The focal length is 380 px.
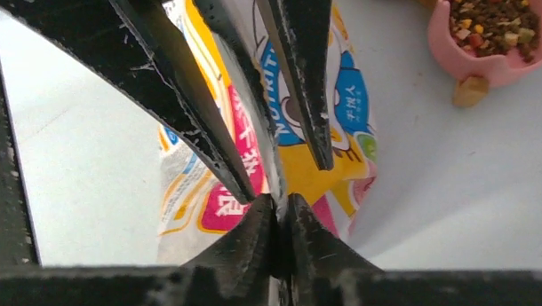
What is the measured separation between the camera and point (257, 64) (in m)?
0.205

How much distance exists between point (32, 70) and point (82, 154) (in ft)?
0.419

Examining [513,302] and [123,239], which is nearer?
[513,302]

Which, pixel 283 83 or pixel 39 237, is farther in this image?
pixel 39 237

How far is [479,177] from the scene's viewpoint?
39.7 cm

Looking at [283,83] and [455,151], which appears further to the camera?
[455,151]

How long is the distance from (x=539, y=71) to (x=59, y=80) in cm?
55.4

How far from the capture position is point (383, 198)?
397 mm

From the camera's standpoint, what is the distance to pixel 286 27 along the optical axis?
0.315 ft

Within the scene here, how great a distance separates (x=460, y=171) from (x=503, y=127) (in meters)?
0.072

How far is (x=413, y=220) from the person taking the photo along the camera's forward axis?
39.0cm

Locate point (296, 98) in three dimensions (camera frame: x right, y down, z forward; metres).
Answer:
(0.008, -0.016, 0.114)

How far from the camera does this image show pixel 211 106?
0.411 feet

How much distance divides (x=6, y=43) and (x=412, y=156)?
1.633 ft

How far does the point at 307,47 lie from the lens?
0.101 m

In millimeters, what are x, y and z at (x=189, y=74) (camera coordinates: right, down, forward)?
(-24, -23, 113)

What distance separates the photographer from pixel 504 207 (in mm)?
388

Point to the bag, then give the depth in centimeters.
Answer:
(337, 102), 26.9 centimeters
